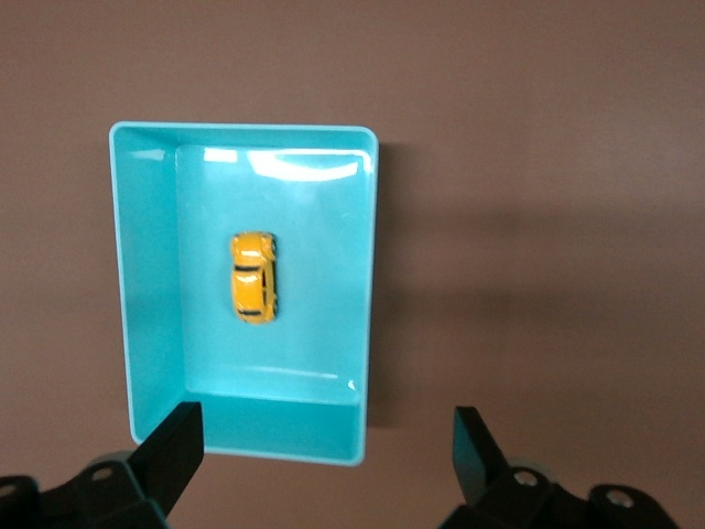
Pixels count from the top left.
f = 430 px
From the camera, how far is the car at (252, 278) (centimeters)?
About 46.3 cm.
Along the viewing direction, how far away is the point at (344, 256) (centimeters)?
About 48.6 cm.
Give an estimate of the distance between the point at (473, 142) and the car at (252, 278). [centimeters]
About 27.6 cm.
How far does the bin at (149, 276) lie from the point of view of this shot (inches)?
About 17.6 in.
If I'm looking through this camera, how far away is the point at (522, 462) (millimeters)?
About 512 mm.
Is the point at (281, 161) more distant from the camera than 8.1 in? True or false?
True.
